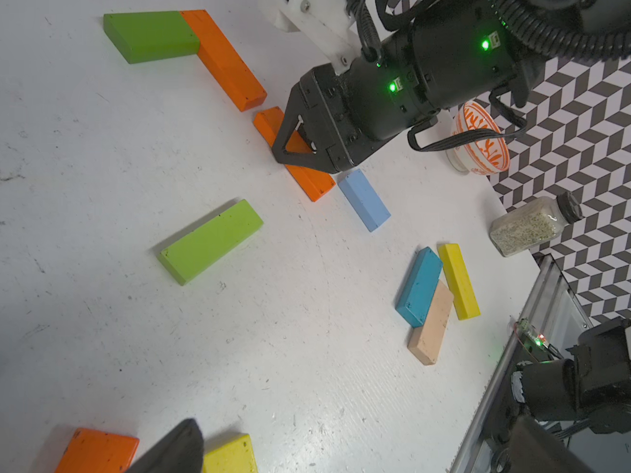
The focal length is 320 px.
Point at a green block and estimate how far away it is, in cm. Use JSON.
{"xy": [202, 247], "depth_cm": 22.7}
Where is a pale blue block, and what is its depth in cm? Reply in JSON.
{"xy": [355, 187], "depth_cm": 34.1}
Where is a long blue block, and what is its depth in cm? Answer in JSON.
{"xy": [412, 307], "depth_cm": 32.9}
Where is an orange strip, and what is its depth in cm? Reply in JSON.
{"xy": [224, 63], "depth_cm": 29.0}
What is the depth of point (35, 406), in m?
0.16
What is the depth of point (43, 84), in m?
0.21
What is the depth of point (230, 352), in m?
0.22
